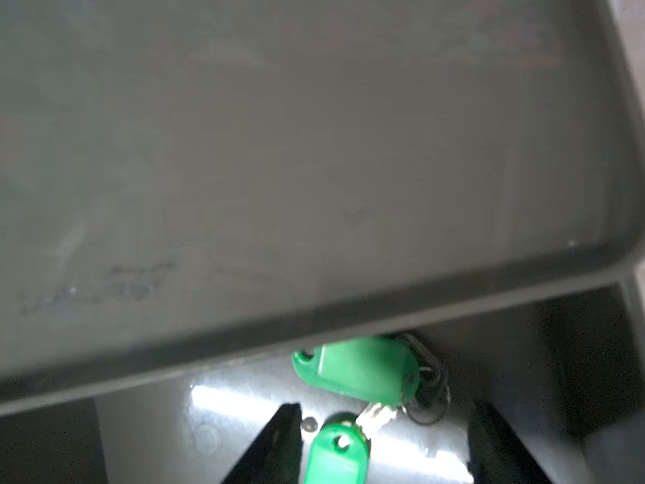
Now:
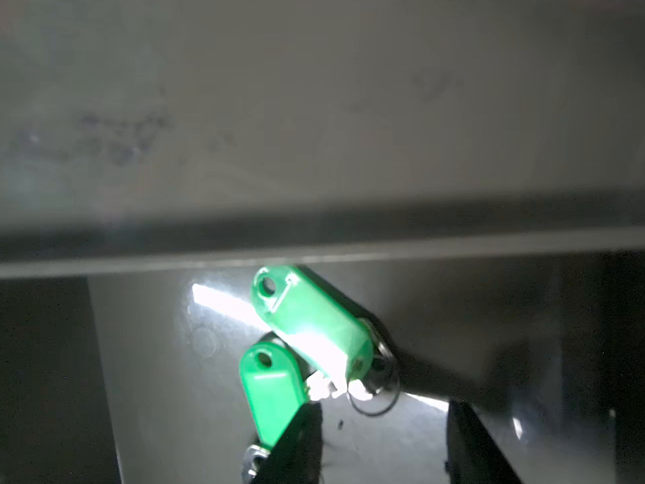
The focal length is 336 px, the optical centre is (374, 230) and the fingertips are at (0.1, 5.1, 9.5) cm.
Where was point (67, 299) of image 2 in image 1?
[75, 424]
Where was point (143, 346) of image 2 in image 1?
[148, 455]
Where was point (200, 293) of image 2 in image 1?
[199, 394]
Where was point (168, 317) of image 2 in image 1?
[171, 421]
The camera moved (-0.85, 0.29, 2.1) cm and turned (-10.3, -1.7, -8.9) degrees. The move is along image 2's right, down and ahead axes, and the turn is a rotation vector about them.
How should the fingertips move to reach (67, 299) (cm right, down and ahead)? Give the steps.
Match in image 1: (75, 424)
Lens distortion: small
Corrected for the turn = (75, 424) rotated by (10.3, 1.7, 8.9) degrees = (92, 305)
Parallax in x = 92 - 67 = 25 px
Pixels from centre = 92 - 374 = -282 px
Depth = (focal length * move right - pixels from centre * move ahead) / parallax = (336 * (-0.85) - (-282) * 2.1) / 25 = (-285.6 - (-592.2)) / 25 = 306.6 / 25 = 12.3 cm
Right of the camera ≈ -11.3 cm
Down from the camera ≈ 2.3 cm
From the fingertips = (right, down, depth) - fingertips = (-11.3, 2.3, 12.3) - (0.1, 5.1, 9.5) = (-11.4, -2.8, 2.8) cm
Is that point where the fingertips would close? no
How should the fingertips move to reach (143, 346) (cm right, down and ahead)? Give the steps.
Match in image 1: (148, 455)
Lens distortion: small, but non-square pixels can throw off triangulation
Depth by eye ≈ 12.8 cm
Right of the camera ≈ -8.9 cm
Down from the camera ≈ 4.1 cm
From the fingertips = (right, down, depth) - fingertips = (-8.9, 4.1, 12.8) - (0.1, 5.1, 9.5) = (-9.0, -1.0, 3.3) cm
Is that point where the fingertips would close? no
